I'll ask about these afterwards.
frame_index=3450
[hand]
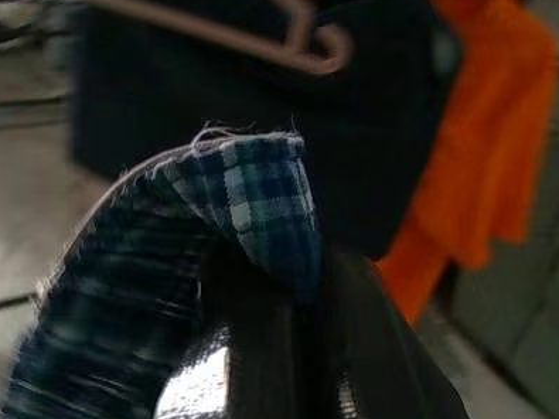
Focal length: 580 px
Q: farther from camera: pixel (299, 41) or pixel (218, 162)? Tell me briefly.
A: Looks like pixel (299, 41).
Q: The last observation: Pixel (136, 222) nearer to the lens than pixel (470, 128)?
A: yes
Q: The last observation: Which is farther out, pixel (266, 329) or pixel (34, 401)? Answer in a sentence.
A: The farther one is pixel (34, 401).
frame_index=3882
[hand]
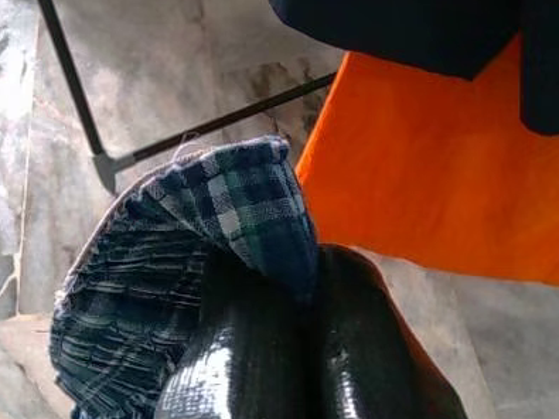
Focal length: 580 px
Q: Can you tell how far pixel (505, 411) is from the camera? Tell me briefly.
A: Around 0.766 meters.
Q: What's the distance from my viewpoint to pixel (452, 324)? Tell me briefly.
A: Roughly 0.818 meters from the viewpoint.
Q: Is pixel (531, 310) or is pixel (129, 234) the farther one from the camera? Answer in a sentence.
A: I think pixel (531, 310).
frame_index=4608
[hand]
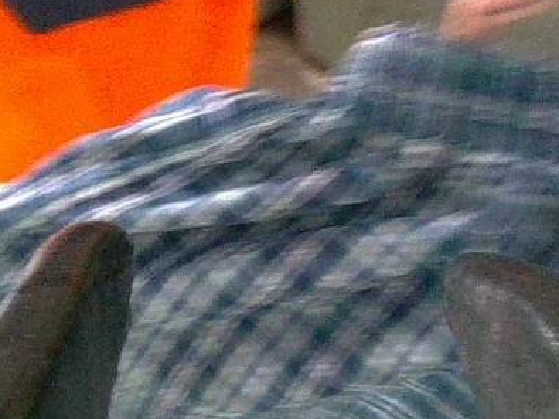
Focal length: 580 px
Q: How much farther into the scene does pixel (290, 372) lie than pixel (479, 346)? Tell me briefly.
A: By about 0.098 meters.
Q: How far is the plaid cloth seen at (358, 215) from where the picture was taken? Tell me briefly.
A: Around 0.169 meters.
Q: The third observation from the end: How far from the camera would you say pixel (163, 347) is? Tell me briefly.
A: Around 0.105 meters.
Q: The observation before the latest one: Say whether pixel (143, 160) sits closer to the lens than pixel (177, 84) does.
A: yes
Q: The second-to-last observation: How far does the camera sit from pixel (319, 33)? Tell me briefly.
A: Estimated at 0.456 meters.
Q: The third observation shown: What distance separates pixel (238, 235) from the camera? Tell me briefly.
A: Depth: 0.178 meters.
